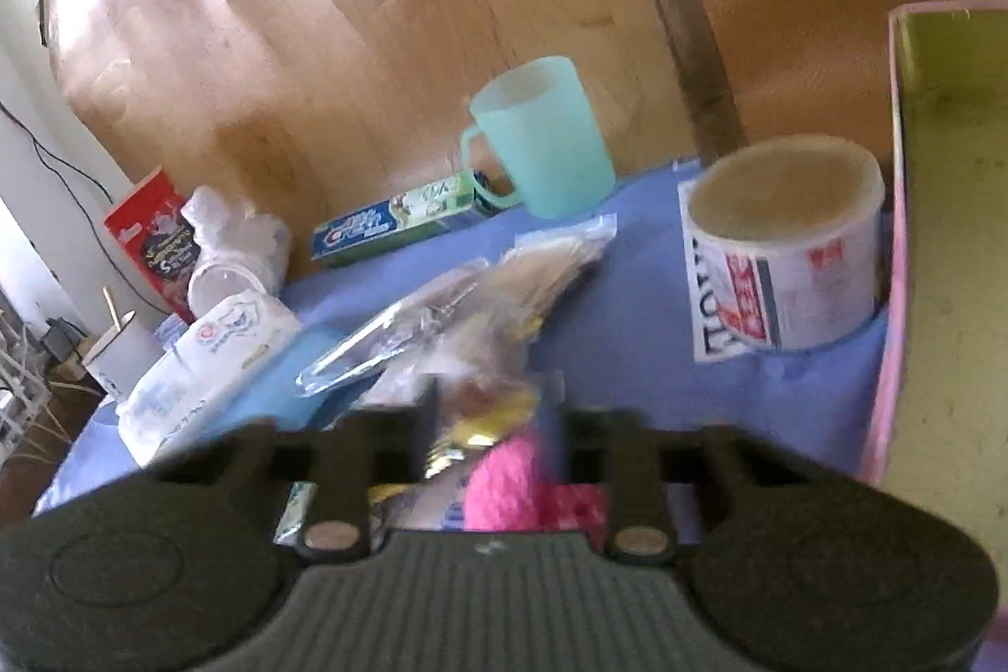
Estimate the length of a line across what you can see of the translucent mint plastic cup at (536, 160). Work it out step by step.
Physical span ≈ 11.5 cm
Edges: (503, 74), (558, 217)
Apparent span = √((558 - 503)² + (217 - 74)²) = 153 px
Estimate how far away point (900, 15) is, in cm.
19.6
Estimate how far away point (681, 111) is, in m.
0.39
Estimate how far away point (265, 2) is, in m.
0.44
